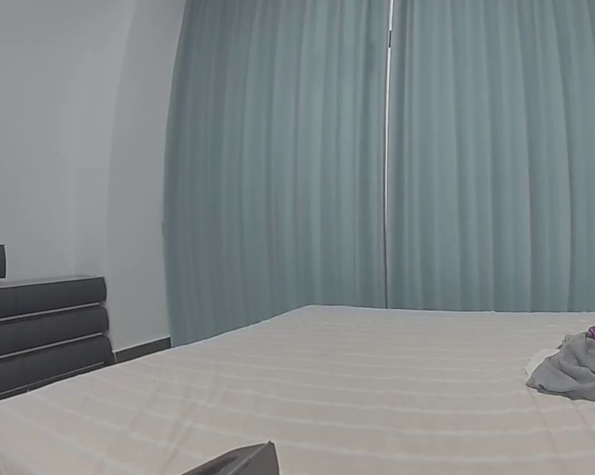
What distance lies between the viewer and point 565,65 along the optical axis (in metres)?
1.553

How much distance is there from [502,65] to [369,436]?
1965mm

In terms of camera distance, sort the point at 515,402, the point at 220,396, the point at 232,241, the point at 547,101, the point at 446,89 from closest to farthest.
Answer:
1. the point at 515,402
2. the point at 220,396
3. the point at 547,101
4. the point at 446,89
5. the point at 232,241

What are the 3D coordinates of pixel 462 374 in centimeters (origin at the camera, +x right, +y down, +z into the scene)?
(34.6, 30.7, 74.2)

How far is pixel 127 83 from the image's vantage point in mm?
2536

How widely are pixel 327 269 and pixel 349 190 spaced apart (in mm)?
470

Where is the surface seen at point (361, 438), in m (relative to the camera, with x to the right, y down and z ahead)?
(0.080, 0.306, 0.532)

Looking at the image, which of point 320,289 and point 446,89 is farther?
point 320,289

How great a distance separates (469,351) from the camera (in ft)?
2.973

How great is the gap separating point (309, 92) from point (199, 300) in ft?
5.022

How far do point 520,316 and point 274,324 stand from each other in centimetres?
100.5

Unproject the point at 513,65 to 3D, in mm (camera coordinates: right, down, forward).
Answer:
(1067, -963, 1694)

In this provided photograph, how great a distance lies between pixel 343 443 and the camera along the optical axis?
0.526m

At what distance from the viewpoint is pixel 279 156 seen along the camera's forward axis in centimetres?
237.5

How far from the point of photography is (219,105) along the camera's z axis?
103.28 inches

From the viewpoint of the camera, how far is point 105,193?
2.451 meters

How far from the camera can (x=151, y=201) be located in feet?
9.075

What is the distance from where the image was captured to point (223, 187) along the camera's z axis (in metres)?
2.583

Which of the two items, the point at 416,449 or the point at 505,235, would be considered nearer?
the point at 416,449

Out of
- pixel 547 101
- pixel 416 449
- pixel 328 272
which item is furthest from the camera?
pixel 328 272

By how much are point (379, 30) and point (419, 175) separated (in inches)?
36.54

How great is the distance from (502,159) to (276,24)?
1723 millimetres

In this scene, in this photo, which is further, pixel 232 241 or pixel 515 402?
pixel 232 241
